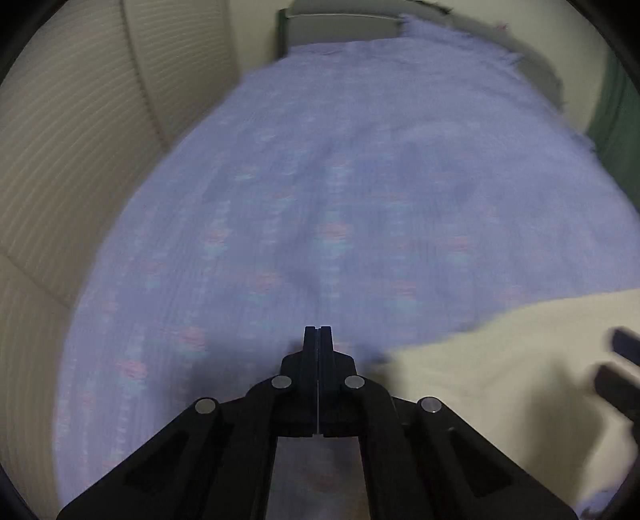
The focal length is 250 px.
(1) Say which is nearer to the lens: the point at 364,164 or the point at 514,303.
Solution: the point at 514,303
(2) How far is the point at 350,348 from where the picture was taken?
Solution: 14.0 centimeters
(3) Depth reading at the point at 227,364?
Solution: 13.9 centimeters
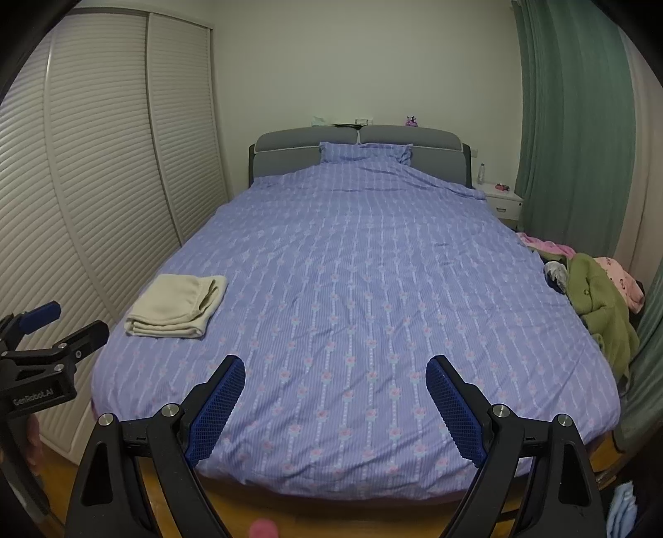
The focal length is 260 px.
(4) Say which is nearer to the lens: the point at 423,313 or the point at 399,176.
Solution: the point at 423,313
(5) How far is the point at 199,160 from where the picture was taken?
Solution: 181.7 centimeters
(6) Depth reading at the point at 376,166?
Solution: 157.3 centimeters
